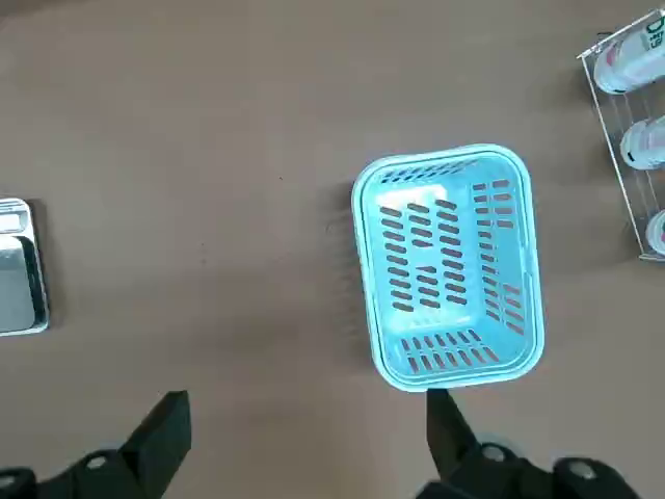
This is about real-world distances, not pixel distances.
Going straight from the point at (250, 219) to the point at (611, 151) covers 21.1 inches.
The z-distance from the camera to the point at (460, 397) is 24.4 inches.
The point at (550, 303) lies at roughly 23.8 inches from the camera.
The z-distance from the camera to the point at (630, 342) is 23.9 inches.
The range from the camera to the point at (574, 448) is 24.6 inches.
